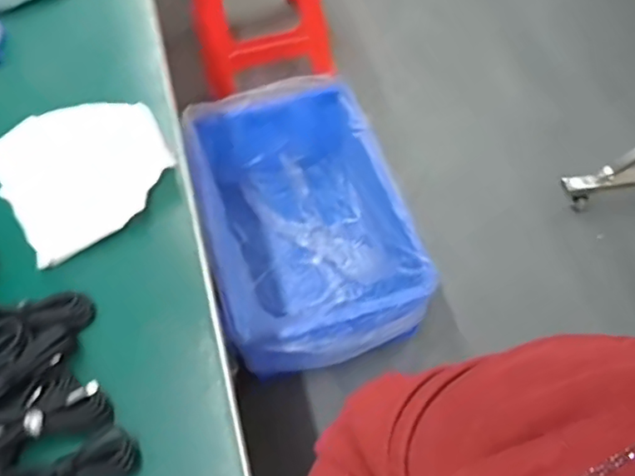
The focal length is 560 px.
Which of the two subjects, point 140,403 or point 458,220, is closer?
point 140,403

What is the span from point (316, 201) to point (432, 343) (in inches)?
19.41

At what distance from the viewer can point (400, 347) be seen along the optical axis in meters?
1.304

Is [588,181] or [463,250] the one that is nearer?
[588,181]

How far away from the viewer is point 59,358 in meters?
0.485

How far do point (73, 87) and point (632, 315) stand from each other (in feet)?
4.557

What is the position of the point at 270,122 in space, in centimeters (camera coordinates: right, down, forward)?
(-11.9, -29.1, 144.7)

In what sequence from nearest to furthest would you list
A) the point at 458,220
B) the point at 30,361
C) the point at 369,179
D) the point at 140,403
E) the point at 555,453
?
the point at 555,453 → the point at 30,361 → the point at 140,403 → the point at 369,179 → the point at 458,220

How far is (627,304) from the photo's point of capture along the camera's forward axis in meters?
1.429

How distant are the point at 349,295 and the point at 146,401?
0.815m

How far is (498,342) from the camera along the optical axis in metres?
1.558

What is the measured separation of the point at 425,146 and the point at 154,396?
3.966ft

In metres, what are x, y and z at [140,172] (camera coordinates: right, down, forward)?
(-0.180, -0.065, 0.574)

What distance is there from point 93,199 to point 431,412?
413 mm

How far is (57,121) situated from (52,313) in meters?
0.217

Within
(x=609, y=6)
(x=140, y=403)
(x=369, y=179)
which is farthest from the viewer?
(x=609, y=6)

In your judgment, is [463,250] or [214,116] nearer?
[214,116]

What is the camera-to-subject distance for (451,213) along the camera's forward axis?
1570 millimetres

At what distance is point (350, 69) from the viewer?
1802 mm

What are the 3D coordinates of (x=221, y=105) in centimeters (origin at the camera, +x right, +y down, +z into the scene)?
(-23.1, -31.9, 137.8)

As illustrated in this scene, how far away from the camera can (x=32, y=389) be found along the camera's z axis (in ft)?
1.540

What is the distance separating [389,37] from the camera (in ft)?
5.751

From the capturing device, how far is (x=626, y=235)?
4.677 ft
